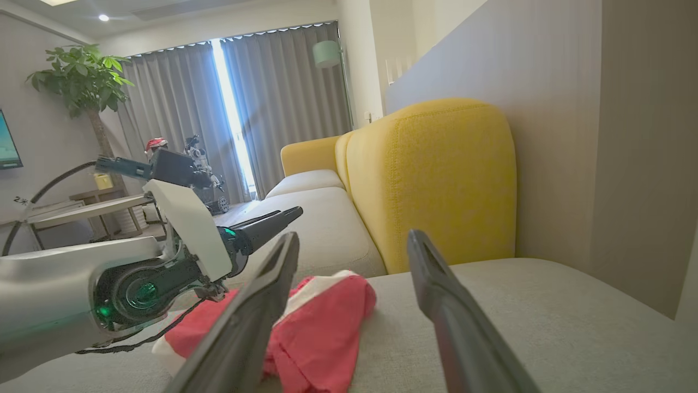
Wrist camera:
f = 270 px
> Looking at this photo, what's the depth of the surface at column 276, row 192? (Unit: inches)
71.6 inches
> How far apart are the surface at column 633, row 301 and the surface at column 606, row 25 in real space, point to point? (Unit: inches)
15.5 inches
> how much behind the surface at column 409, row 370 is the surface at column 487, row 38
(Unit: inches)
14.3 inches
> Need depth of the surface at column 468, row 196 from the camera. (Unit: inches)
22.9 inches
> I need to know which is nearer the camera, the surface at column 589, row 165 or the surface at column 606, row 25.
The surface at column 606, row 25
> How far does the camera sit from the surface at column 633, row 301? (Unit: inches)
13.0 inches
